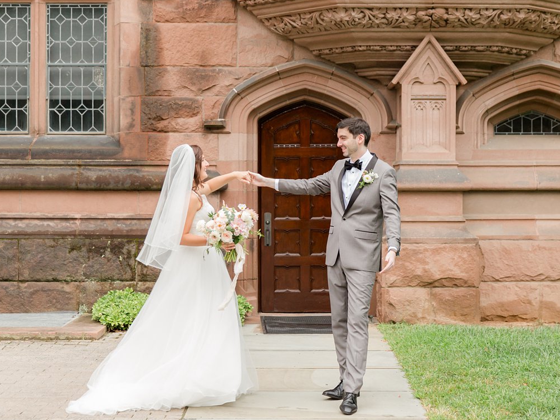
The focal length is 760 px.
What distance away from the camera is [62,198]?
9599 mm

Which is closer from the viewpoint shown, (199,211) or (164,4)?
(199,211)

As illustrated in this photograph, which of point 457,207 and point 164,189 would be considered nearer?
point 164,189

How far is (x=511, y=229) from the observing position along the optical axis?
9358 millimetres

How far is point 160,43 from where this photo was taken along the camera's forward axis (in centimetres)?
943

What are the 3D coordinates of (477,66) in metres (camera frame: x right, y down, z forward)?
(2.43, -1.77, 9.22)

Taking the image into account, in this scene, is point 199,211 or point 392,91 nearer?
point 199,211

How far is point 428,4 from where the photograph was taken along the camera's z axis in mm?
8587

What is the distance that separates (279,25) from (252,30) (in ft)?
1.29

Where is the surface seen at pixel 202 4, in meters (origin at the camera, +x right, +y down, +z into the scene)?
(-0.96, -2.55, 9.38)

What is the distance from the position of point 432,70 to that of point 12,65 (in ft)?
17.7

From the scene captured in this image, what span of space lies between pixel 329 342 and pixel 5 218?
4.41 metres

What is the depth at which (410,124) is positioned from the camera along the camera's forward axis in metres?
9.04

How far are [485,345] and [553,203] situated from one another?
283cm

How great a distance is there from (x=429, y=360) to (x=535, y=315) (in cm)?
293

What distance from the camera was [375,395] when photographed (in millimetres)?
5947

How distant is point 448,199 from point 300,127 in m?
2.17

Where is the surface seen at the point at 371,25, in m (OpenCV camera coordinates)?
(1.07, -2.15, 8.78)

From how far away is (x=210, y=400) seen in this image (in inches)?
223

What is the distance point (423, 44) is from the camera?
349 inches

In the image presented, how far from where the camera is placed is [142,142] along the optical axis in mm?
9515
